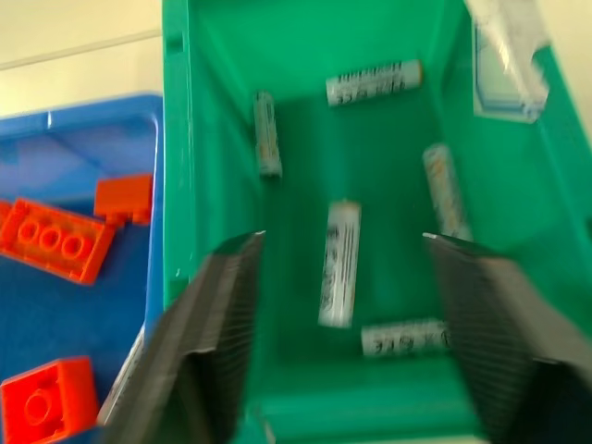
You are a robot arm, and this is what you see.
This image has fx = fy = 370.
What's the range from the camera to the spot at pixel 363,281?
A. 0.17m
B. 0.31m
A.
In the actual world, the spot at pixel 172,311 is how far from the spot at pixel 354,117?
A. 0.25m
B. 0.07m
C. 0.17m
D. 0.11m
C.
Is the spot at pixel 172,311 or is the spot at pixel 318,129 the farther one from the camera?
A. the spot at pixel 172,311
B. the spot at pixel 318,129
B.
Along the viewing direction, how far away is the spot at pixel 474,116?
A. 0.15m
B. 0.08m
A.
What's the z-distance of the spot at pixel 354,117 from the camera?
A. 0.10m
B. 0.20m
C. 0.07m
D. 0.15m
B.
am i right that the spot at pixel 391,111 is further from camera than the spot at pixel 249,333
A. Yes
B. No
A.
